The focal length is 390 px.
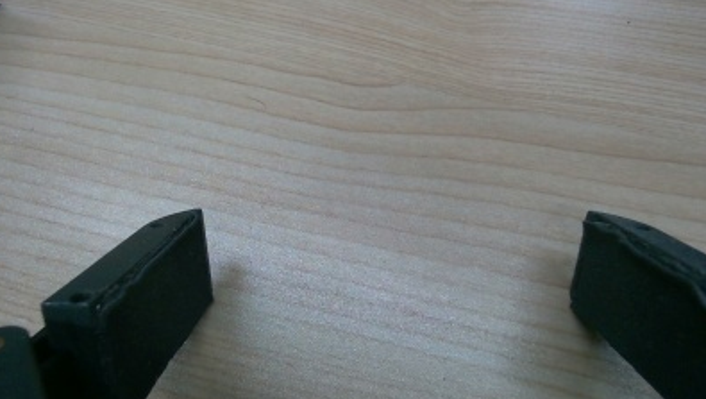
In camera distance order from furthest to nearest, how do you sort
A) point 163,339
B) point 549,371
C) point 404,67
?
point 404,67, point 549,371, point 163,339

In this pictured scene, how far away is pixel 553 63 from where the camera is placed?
131mm

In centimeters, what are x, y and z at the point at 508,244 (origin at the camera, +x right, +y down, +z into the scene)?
(4.1, 1.2, 10.3)

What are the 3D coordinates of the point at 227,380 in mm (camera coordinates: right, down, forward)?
(-29, 41, 89)

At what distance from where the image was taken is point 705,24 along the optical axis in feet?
0.459

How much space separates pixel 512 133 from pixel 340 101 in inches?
2.14

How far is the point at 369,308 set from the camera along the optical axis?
0.314 feet

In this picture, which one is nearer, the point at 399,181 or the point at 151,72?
the point at 399,181

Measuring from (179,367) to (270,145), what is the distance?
64mm

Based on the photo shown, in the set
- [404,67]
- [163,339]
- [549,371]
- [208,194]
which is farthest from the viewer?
[404,67]

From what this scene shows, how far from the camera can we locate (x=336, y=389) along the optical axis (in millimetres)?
88

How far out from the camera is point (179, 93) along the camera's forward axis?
0.418 ft

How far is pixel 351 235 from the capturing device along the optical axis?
0.342ft

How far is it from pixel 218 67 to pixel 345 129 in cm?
5.1

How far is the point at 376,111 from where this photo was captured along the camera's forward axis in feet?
0.402

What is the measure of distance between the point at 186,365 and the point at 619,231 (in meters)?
0.096

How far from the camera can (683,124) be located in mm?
120

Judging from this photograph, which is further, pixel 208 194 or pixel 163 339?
pixel 208 194

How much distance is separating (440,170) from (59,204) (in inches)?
4.29

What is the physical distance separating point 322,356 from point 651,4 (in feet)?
0.563

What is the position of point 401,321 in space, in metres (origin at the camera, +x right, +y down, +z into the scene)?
(0.012, 0.030, 0.094)

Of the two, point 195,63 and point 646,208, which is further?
point 195,63

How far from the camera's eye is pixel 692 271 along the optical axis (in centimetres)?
6.0
